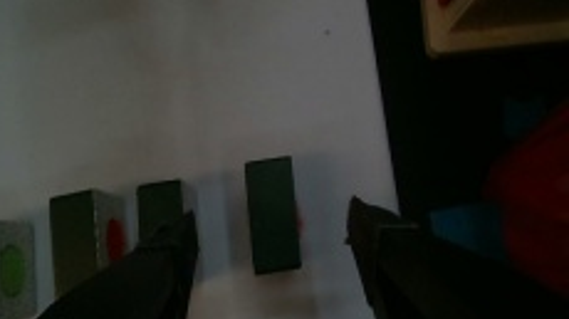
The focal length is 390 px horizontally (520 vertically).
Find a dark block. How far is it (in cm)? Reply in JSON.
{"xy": [273, 213], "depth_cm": 17.0}
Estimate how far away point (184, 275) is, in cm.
12.9
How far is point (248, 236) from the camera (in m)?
0.20
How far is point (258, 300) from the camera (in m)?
0.20
